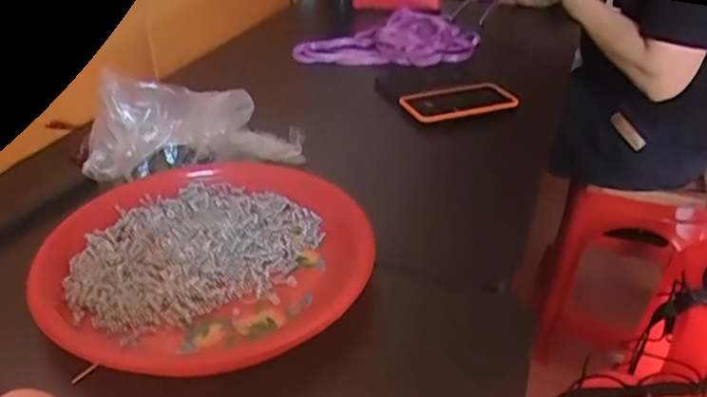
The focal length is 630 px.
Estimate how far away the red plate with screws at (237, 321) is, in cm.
48.3
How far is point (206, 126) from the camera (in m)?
0.550
